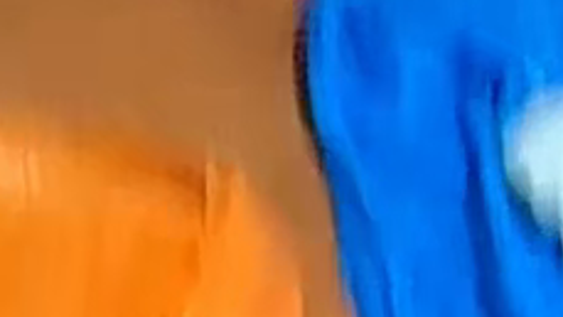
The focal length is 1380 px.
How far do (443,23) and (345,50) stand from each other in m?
0.114

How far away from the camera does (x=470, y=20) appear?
4.608 ft

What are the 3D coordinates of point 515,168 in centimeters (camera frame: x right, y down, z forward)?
(20.9, 0.9, 122.7)

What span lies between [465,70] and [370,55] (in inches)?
3.77

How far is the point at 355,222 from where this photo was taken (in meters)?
1.233

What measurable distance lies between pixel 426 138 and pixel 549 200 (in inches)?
5.40

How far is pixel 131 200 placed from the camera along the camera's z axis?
0.906 m

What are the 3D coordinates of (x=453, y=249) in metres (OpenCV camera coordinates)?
(0.151, 0.080, 1.207)

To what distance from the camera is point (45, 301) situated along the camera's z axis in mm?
880

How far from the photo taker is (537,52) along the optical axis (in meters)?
1.375

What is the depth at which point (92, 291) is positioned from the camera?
89.9 centimetres

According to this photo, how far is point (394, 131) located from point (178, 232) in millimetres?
416

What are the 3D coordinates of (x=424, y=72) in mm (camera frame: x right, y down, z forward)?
(139, -84, 1342)

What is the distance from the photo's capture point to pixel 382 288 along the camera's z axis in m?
1.193

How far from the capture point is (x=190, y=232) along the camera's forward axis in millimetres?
923

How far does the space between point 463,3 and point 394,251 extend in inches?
13.17

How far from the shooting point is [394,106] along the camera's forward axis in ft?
4.305
